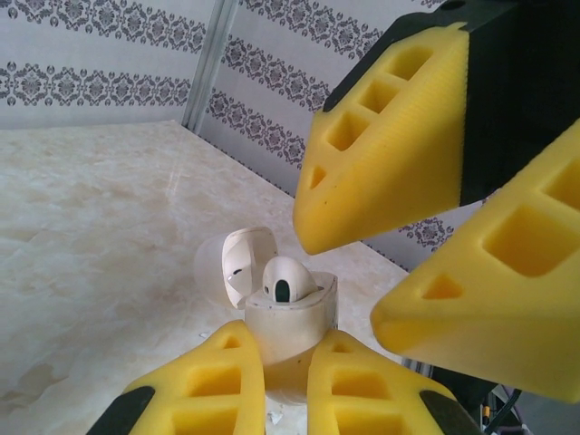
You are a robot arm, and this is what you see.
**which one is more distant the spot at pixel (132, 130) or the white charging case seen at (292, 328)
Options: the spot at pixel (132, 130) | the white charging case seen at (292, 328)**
the spot at pixel (132, 130)

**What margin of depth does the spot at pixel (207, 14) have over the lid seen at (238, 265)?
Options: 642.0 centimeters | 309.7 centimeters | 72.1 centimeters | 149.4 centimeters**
72.1 centimeters

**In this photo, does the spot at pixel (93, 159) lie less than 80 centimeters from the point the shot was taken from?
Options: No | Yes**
Yes

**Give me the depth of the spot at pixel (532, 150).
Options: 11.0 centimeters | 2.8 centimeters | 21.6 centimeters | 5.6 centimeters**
11.0 centimeters

